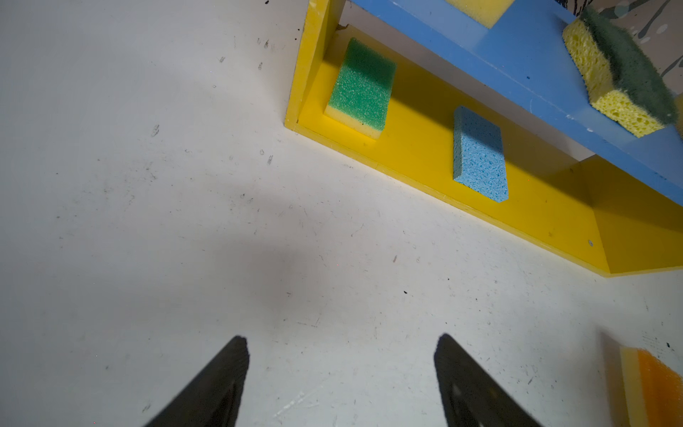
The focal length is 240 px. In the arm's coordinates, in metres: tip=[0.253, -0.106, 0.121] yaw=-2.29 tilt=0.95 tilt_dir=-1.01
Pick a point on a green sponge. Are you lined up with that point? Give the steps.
Green sponge: at (361, 94)
Going straight down, the gripper lands at: (288, 334)
Error right in the picture ≈ 0.057 m
Error up in the picture ≈ 0.229 m
Picture right, in the arm's axes = (cos(yaw), sin(yaw)) = (cos(-2.29), sin(-2.29)) = (-0.659, -0.752)
Picture up, in the arm's axes = (-sin(yaw), cos(yaw)) = (0.752, -0.659)
Move = error right × picture right + error up × picture up = 0.057 × (-0.659, -0.752) + 0.229 × (0.752, -0.659) = (0.135, -0.194) m
Goal = tip + move = (0.253, -0.106) + (0.135, -0.194) = (0.388, -0.300) m
Length of the move = √(0.135² + (-0.194)²) = 0.236 m
Lined up (within 0.02 m)? 0.236 ≥ 0.02, so no
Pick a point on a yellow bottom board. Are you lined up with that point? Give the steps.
Yellow bottom board: at (546, 212)
Going straight down, the gripper lands at: (288, 334)
Error right in the picture ≈ 0.361 m
Error up in the picture ≈ 0.143 m
Picture right, in the arm's axes = (cos(yaw), sin(yaw)) = (cos(-2.29), sin(-2.29)) = (-0.659, -0.752)
Picture up, in the arm's axes = (-sin(yaw), cos(yaw)) = (0.752, -0.659)
Move = error right × picture right + error up × picture up = 0.361 × (-0.659, -0.752) + 0.143 × (0.752, -0.659) = (-0.130, -0.366) m
Goal = tip + move = (0.253, -0.106) + (-0.130, -0.366) = (0.123, -0.472) m
Length of the move = √((-0.130)² + (-0.366)²) = 0.388 m
Lined up (within 0.02 m)? 0.388 ≥ 0.02, so no
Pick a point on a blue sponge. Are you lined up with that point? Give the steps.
Blue sponge: at (477, 143)
Going straight down, the gripper lands at: (288, 334)
Error right in the picture ≈ 0.234 m
Error up in the picture ≈ 0.217 m
Picture right, in the arm's axes = (cos(yaw), sin(yaw)) = (cos(-2.29), sin(-2.29)) = (-0.659, -0.752)
Picture up, in the arm's axes = (-sin(yaw), cos(yaw)) = (0.752, -0.659)
Move = error right × picture right + error up × picture up = 0.234 × (-0.659, -0.752) + 0.217 × (0.752, -0.659) = (0.009, -0.319) m
Goal = tip + move = (0.253, -0.106) + (0.009, -0.319) = (0.262, -0.425) m
Length of the move = √(0.009² + (-0.319)²) = 0.319 m
Lined up (within 0.02 m)? 0.319 ≥ 0.02, so no
